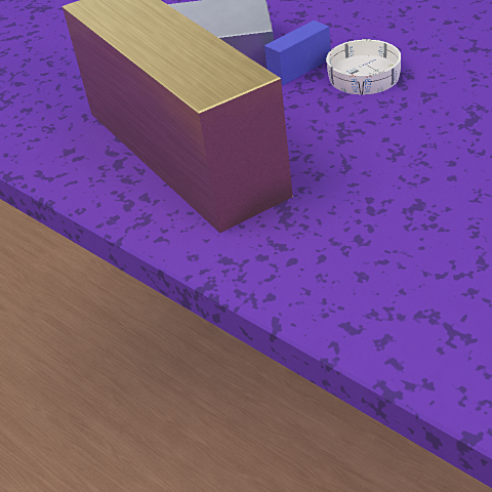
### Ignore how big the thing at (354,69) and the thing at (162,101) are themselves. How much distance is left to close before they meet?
122 mm

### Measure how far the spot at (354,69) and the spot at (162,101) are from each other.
240 mm

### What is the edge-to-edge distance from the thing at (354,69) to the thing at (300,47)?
12 mm

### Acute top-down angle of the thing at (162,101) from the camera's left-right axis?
57°

